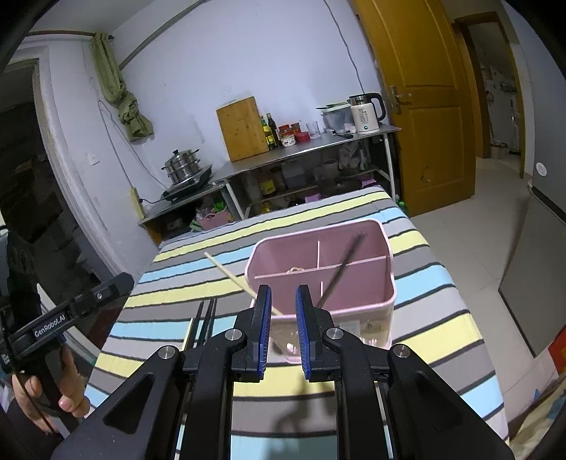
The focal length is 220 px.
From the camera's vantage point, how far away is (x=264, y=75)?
1.276m

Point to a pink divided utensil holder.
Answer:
[354,283]

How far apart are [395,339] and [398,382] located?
229mm

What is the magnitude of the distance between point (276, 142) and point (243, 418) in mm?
1601

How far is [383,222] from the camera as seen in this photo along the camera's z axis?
0.440 m

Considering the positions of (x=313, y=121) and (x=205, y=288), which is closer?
(x=205, y=288)

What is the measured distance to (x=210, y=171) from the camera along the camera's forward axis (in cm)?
153.6

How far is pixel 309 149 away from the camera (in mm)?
1168

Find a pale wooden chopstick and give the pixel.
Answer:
(234, 277)

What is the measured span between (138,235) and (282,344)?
4.958 ft

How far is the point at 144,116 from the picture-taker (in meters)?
1.364

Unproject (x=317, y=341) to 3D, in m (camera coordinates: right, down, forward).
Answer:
(0.014, 0.040, 0.075)

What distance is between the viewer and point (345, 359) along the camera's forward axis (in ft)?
0.211

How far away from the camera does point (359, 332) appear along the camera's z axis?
0.662ft

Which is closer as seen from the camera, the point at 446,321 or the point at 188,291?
the point at 446,321

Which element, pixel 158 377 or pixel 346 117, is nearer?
pixel 158 377

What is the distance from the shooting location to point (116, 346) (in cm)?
36.4

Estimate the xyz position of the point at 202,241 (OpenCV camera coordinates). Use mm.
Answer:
(-250, 14, 658)

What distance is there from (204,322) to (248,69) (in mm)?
1656

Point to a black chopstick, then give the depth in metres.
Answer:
(341, 269), 0.216 metres
